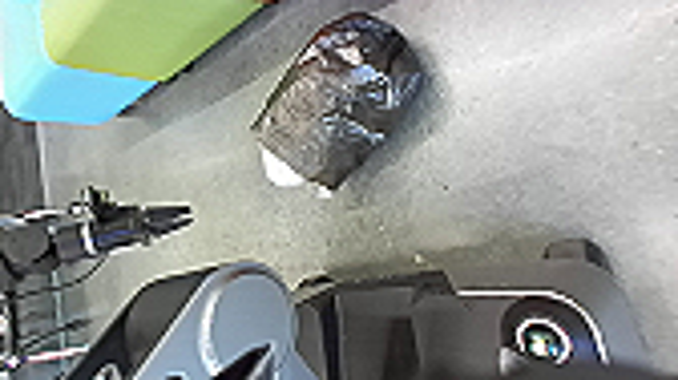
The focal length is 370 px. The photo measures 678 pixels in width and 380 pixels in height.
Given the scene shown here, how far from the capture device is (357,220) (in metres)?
0.925

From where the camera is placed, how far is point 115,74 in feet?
3.845

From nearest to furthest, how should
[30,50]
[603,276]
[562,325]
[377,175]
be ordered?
[562,325] < [603,276] < [377,175] < [30,50]

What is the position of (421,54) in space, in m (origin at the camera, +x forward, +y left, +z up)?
(0.797, -0.182, 0.298)

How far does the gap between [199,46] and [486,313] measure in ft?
3.551

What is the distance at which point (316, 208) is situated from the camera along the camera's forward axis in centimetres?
101.0

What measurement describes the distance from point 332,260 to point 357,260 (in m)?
0.081

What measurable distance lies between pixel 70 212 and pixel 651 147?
0.888 meters

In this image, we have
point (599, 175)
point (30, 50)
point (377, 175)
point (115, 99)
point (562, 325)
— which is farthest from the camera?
point (115, 99)

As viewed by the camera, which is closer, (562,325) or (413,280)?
(562,325)

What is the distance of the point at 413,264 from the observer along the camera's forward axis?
0.831 meters

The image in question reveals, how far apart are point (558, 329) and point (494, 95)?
464 millimetres

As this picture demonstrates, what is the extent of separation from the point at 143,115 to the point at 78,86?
42.0cm

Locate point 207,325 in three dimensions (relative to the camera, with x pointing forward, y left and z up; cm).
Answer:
(31.4, 11.3, -11.6)

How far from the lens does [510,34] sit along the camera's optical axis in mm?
691

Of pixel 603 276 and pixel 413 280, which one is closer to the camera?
pixel 603 276

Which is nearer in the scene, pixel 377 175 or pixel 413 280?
pixel 413 280

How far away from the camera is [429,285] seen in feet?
1.873

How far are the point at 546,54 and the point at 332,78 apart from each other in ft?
1.279

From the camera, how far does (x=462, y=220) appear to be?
2.490ft

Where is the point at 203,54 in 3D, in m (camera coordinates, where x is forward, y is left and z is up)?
(1.330, 0.492, 0.498)

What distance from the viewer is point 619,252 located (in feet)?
1.960

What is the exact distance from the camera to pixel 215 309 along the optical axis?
32.1cm
